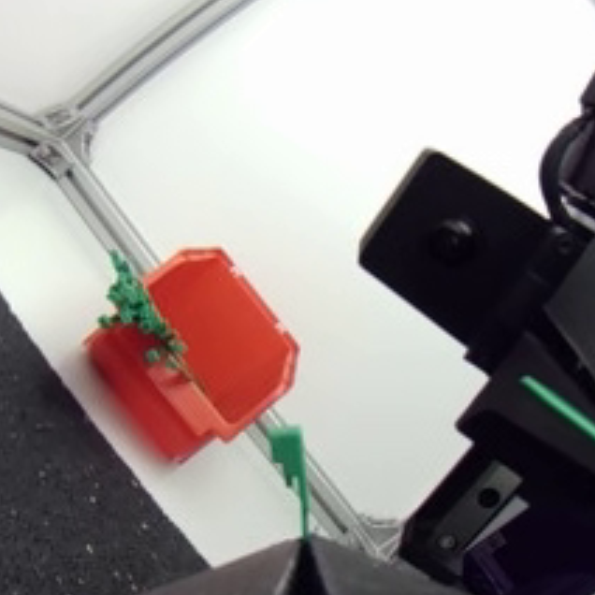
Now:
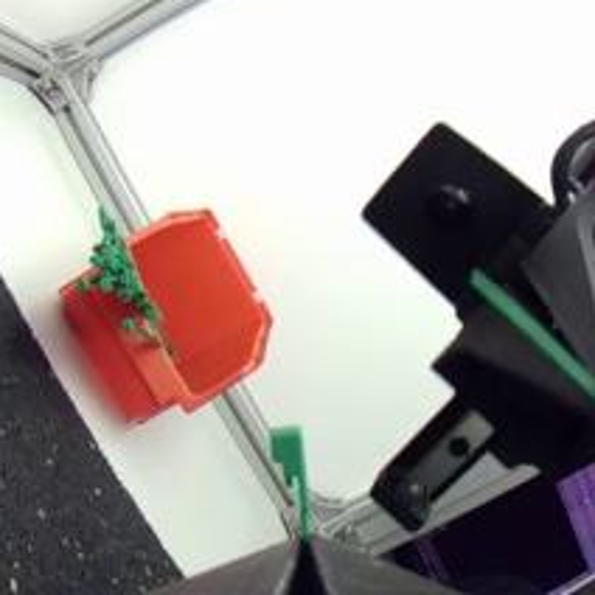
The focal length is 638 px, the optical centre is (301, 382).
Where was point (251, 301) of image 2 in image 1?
[275, 332]
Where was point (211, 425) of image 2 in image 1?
[252, 457]
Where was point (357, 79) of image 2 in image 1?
[345, 102]
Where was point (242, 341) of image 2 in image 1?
[271, 369]
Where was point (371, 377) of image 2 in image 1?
[405, 391]
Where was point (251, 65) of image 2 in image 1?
[240, 104]
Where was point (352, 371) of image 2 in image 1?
[385, 389]
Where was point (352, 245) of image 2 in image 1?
hidden
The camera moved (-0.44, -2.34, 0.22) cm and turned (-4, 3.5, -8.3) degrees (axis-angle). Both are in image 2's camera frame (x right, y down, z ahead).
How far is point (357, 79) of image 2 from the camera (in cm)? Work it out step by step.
Same point in image 1: (345, 102)
Lens distortion: too large to triangulate
Estimated depth ~ 72.7 cm
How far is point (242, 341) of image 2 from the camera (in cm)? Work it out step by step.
Same point in image 1: (271, 369)
Lens distortion: small
Corrected for the turn = (271, 369) rotated by (4, -3.5, 8.3) degrees = (237, 317)
Disparity in y = 317 - 341 = -24 px
Pixels from centre = 317 - 382 = -65 px
Depth = (focal length * move down - pixels from centre * move ahead) / disparity = (638 * (-2.34) - (-65) * 0.22) / (-24) = (-1492.92 - (-14.3)) / (-24) = -1478.62 / (-24) = 61.6 cm
